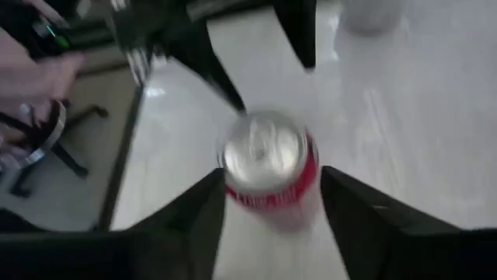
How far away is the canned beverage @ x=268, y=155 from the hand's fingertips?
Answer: 3.8 cm
